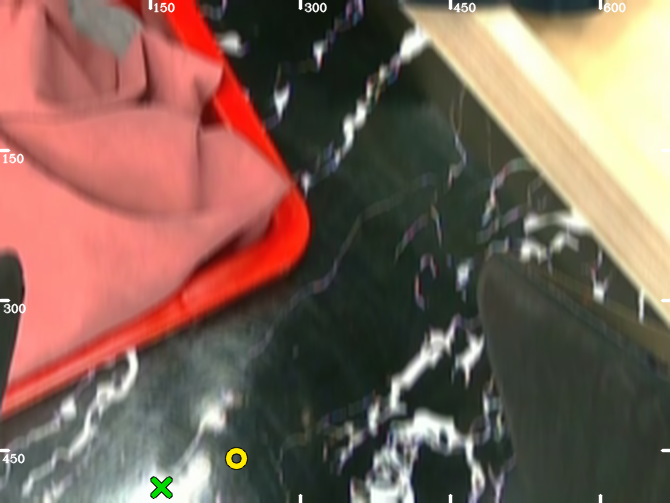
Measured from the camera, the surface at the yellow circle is 37.6 cm away.
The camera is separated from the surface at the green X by 37.0 cm.
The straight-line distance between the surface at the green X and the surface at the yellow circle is 3.6 cm.
